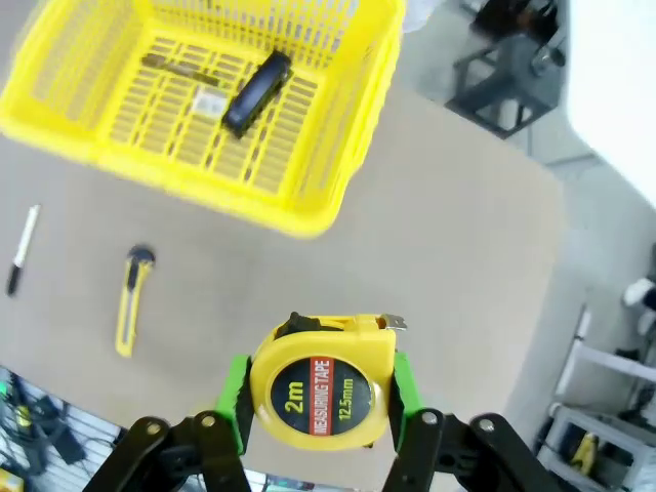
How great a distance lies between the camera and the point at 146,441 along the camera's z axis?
0.275ft

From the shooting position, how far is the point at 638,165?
64.4 centimetres

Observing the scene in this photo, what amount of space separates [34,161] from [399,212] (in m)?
0.536

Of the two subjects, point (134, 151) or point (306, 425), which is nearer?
point (306, 425)

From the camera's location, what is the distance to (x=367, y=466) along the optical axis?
1.687 feet

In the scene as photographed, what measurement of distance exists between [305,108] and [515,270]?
1.331 ft

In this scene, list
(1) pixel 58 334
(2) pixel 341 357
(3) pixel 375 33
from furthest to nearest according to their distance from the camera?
(1) pixel 58 334, (3) pixel 375 33, (2) pixel 341 357

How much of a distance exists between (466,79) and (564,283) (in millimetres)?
1128

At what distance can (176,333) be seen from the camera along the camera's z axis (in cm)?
45.7

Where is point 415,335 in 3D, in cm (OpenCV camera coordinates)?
(12.6, 11.8, 52.0)

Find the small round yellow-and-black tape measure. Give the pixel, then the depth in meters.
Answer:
(321,382), 0.121 meters

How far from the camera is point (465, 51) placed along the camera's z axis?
1.532m

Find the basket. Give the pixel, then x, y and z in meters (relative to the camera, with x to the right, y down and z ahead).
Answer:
(205,113), at (-0.160, -0.183, 0.446)

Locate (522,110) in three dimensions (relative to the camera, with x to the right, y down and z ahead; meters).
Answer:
(0.884, -0.654, 1.455)

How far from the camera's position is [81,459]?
0.549m

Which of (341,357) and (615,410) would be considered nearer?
(341,357)

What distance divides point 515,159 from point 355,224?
0.296 metres

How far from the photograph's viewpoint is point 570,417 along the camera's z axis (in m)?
1.434

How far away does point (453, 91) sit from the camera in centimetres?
152.5
